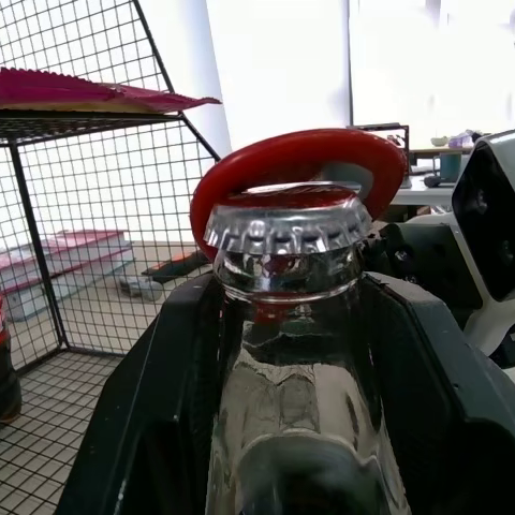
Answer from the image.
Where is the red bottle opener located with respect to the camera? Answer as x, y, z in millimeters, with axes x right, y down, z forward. (8, -18, 75)
